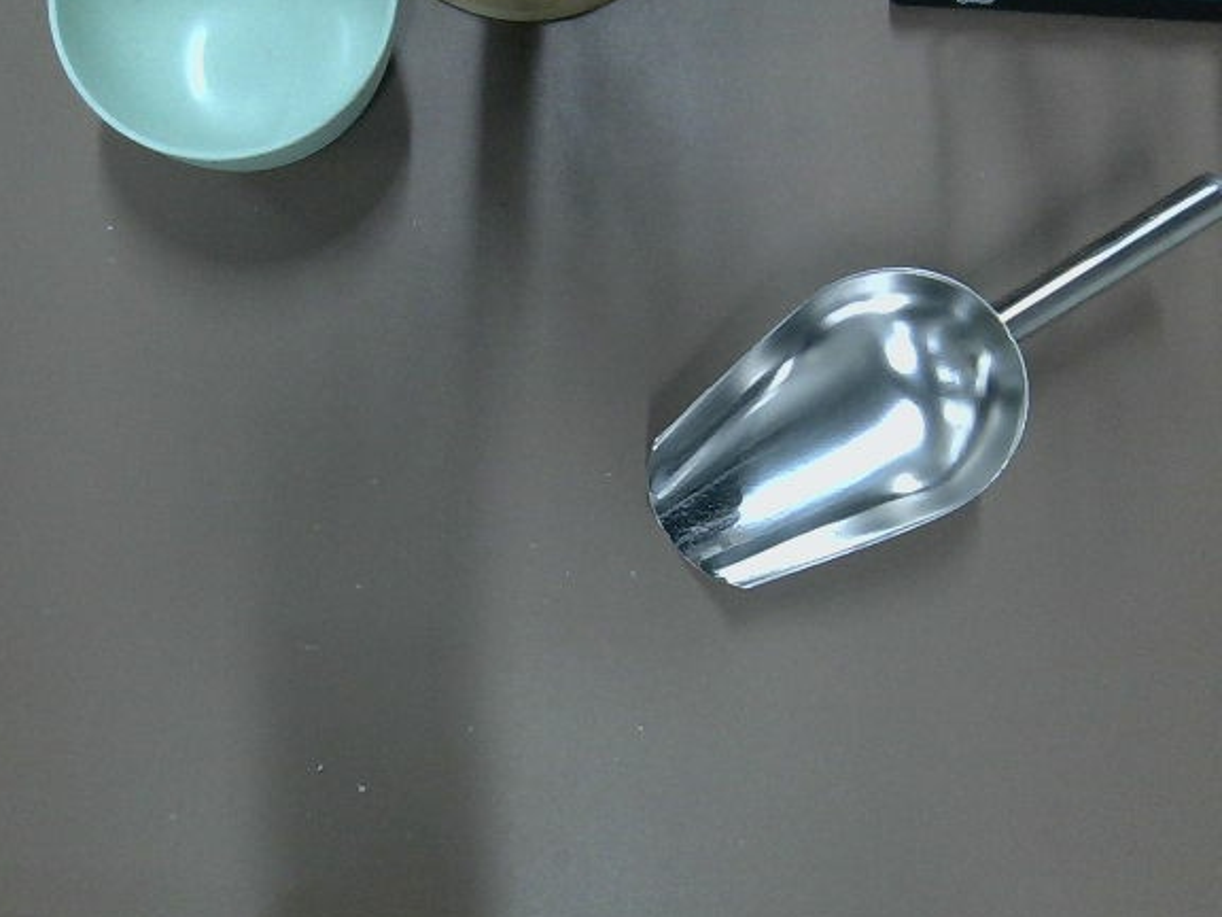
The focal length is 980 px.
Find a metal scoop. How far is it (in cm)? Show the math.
Location: (875, 410)
Endpoints: (904, 268), (994, 479)
Size in pixels = sqrt((994 - 904)**2 + (479 - 268)**2) = 229 px
Real size ~ 8.8 cm
Depth = focal length * real size / size in pixels = 980 * 8.8 / 229 = 37.7 cm
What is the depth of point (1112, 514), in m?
0.402
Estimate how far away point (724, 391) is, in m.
0.388
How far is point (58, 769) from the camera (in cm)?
40.7
